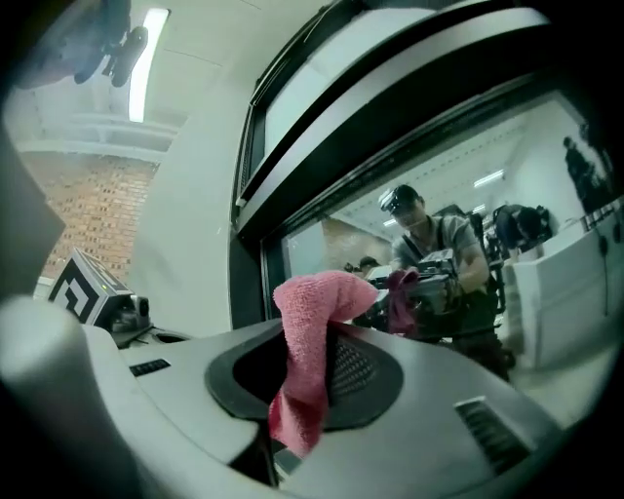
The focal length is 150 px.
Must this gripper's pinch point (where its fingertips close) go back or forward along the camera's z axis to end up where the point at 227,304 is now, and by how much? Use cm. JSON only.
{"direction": "forward", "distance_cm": 24.8}

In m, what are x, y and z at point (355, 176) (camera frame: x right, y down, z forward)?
(0.074, -0.115, 0.223)

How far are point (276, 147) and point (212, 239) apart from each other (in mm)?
309

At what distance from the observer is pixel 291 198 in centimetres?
27.4

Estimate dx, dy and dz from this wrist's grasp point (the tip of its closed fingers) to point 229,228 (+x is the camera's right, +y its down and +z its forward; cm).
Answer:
(-24.0, -10.9, 31.0)

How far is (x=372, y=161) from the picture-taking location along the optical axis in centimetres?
19.4

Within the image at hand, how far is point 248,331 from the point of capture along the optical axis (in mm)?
72

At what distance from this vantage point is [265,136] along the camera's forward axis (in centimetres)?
55.4

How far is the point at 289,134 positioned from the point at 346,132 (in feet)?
0.395

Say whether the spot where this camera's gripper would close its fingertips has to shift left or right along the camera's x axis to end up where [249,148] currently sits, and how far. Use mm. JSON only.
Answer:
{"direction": "left", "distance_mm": 233}

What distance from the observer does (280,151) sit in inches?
9.82

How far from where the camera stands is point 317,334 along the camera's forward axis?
0.257 feet

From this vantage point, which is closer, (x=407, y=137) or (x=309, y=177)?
(x=407, y=137)

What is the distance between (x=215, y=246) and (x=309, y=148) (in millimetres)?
364

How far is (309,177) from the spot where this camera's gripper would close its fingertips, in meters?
0.202

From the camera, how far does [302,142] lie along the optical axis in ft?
0.635

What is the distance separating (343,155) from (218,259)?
39.8 cm

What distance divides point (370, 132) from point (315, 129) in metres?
0.074

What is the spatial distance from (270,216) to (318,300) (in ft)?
0.936

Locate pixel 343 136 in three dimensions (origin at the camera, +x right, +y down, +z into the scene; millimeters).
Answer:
(41, -138, 157)

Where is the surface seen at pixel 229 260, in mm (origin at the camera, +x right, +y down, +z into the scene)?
(-229, 40, 387)

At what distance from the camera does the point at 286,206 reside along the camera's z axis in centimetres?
29.7

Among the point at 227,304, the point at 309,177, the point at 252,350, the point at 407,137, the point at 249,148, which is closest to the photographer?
the point at 252,350

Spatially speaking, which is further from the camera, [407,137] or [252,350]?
[407,137]

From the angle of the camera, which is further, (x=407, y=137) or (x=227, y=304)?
(x=227, y=304)

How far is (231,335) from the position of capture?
65mm

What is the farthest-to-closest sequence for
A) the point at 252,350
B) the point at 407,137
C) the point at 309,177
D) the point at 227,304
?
the point at 227,304 → the point at 309,177 → the point at 407,137 → the point at 252,350
